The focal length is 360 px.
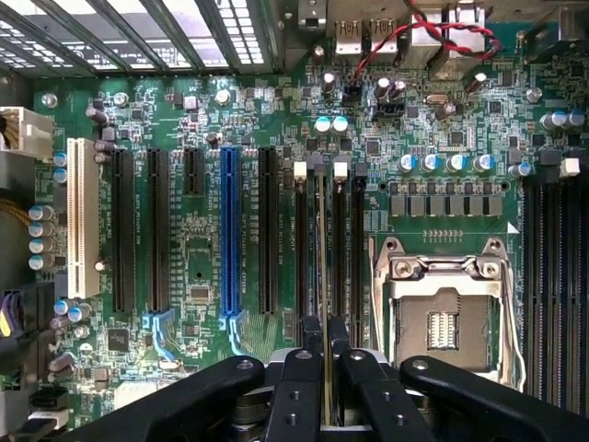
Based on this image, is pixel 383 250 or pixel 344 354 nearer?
pixel 344 354

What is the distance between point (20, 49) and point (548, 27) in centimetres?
25.9

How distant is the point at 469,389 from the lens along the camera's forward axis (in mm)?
89

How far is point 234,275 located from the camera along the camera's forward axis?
19.4cm

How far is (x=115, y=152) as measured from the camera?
0.638 ft

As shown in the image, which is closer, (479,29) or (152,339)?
(479,29)

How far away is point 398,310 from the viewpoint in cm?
19.7

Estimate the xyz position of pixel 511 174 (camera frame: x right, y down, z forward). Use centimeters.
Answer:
(11.9, -2.8, 19.7)

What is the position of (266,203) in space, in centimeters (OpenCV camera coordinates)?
(-1.5, -1.2, 19.7)

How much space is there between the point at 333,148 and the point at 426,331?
112mm

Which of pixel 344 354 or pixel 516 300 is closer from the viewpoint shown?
pixel 344 354

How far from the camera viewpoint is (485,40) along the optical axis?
18.6 cm

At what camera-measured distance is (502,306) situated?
0.625 feet

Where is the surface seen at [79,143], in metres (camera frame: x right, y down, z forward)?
(-0.113, -0.043, 0.190)

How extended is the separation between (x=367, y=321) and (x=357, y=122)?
110 millimetres

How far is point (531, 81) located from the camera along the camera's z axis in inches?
7.75

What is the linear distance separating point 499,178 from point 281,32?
0.456ft

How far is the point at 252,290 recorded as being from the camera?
203mm

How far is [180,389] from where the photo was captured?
89 millimetres

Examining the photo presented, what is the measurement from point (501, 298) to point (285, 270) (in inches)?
4.59

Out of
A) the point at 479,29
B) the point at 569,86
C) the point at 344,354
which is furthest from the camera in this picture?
the point at 569,86

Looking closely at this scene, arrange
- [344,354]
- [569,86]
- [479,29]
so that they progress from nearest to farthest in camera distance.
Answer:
1. [344,354]
2. [479,29]
3. [569,86]

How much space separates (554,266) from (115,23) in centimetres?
24.7
